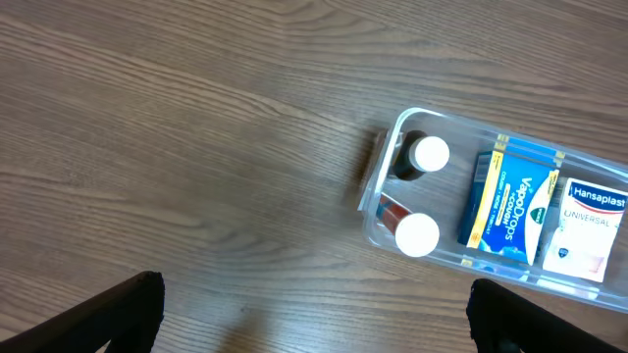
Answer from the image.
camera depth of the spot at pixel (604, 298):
0.368 meters
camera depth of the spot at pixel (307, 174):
0.380 meters
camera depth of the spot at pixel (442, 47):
0.378 meters
